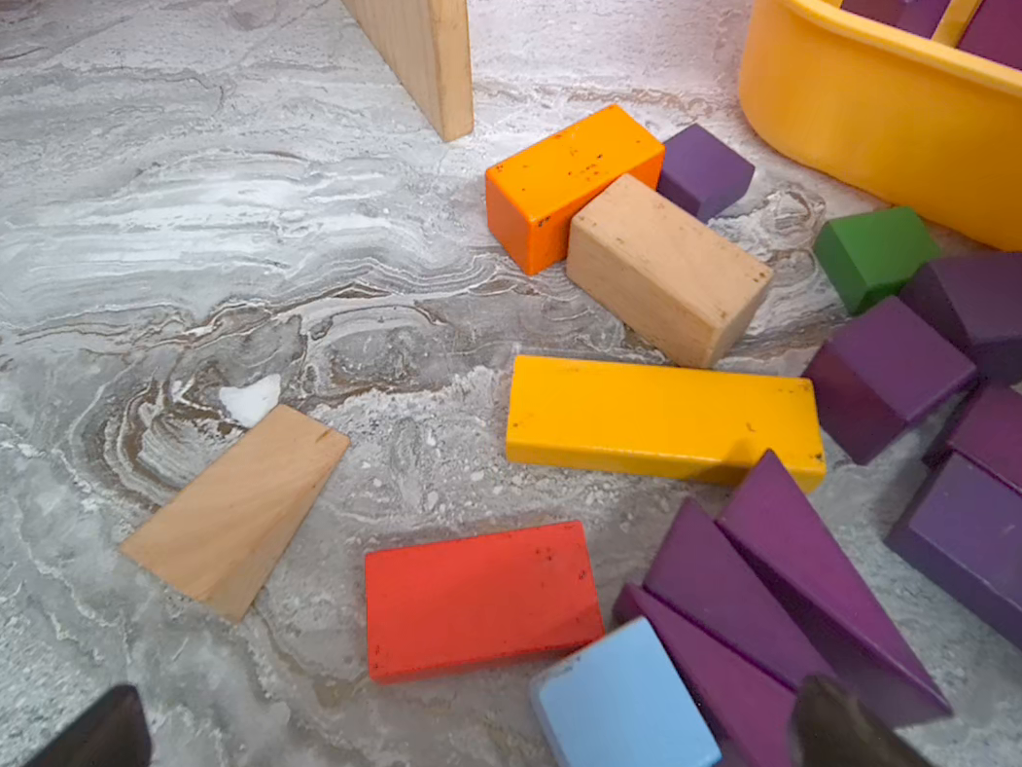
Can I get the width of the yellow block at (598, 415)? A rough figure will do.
about 3 centimetres

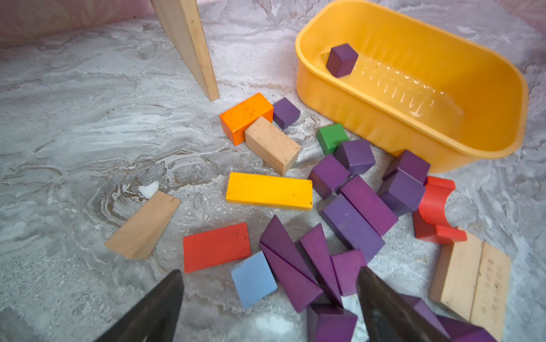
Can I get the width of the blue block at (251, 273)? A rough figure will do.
about 3 centimetres

